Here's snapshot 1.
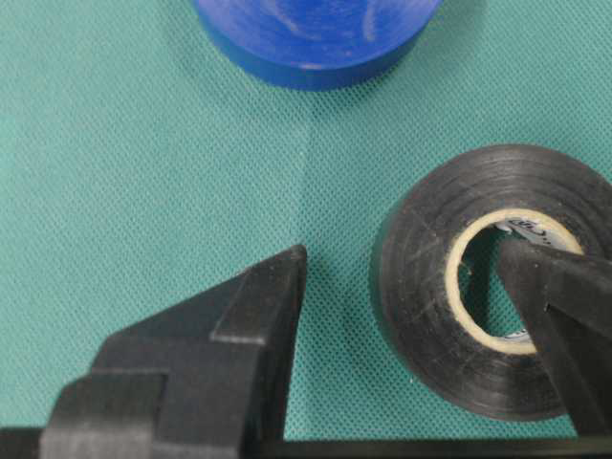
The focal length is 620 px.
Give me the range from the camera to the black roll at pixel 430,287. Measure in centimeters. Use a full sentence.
The range from the camera to the black roll at pixel 430,287 is 15.4 centimetres.
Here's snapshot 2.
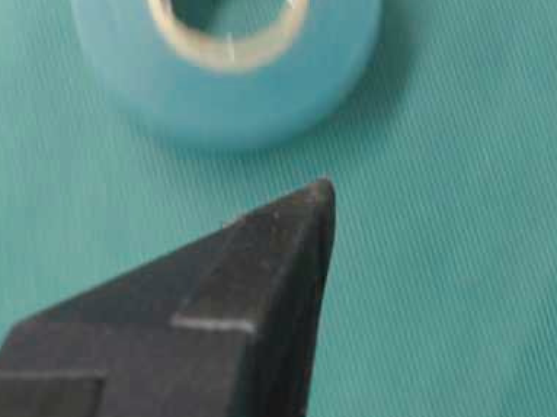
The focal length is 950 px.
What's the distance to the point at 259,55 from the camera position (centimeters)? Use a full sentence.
The point at 259,55 has a depth from the camera of 21.7 centimetres.
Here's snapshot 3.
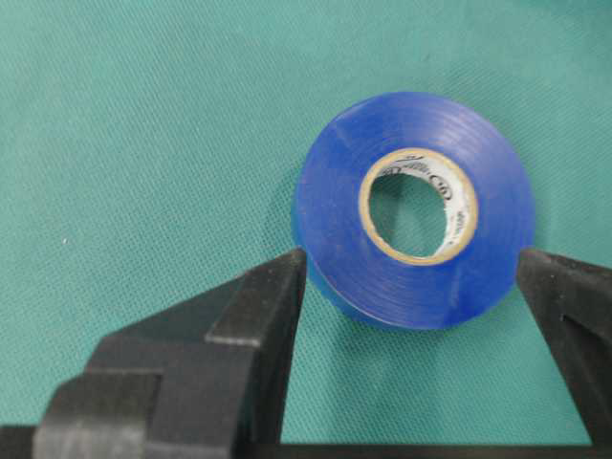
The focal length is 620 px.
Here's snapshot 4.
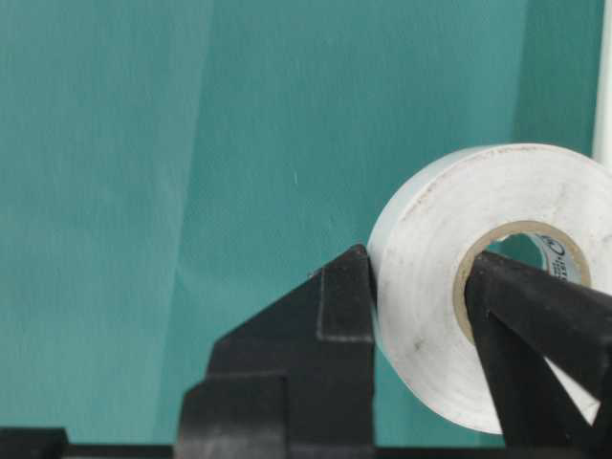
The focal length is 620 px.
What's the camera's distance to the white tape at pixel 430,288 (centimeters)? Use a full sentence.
From the viewpoint of this photo, the white tape at pixel 430,288 is 15.4 centimetres away.
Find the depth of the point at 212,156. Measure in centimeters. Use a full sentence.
In this image, the depth of the point at 212,156 is roughly 21.9 centimetres.
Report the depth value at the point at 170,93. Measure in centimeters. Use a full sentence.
Seen from the camera, the point at 170,93 lies at a depth of 21.5 centimetres.
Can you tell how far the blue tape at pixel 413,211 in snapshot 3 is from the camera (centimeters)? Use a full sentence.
The distance between the lens and the blue tape at pixel 413,211 in snapshot 3 is 20.3 centimetres.
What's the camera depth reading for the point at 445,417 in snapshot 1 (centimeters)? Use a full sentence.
Seen from the camera, the point at 445,417 in snapshot 1 lies at a depth of 17.0 centimetres.
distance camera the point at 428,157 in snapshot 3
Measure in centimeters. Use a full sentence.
Seen from the camera, the point at 428,157 in snapshot 3 lies at a depth of 18.3 centimetres.
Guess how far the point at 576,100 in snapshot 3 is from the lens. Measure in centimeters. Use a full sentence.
The depth of the point at 576,100 in snapshot 3 is 22.1 centimetres.
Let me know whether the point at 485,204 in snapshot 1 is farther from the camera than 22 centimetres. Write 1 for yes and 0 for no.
0
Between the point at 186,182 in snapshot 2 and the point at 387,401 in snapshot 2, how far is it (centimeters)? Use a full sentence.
As the crow flies, the point at 387,401 in snapshot 2 to the point at 186,182 in snapshot 2 is 7.1 centimetres.
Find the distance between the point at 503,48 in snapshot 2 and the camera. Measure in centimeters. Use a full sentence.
The range from the camera to the point at 503,48 in snapshot 2 is 23.7 centimetres.
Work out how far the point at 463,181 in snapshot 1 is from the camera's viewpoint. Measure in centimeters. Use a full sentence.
Seen from the camera, the point at 463,181 in snapshot 1 lies at a depth of 15.6 centimetres.
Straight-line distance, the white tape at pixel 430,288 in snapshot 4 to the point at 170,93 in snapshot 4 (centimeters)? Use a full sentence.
The Euclidean distance from the white tape at pixel 430,288 in snapshot 4 to the point at 170,93 in snapshot 4 measures 11.7 centimetres.
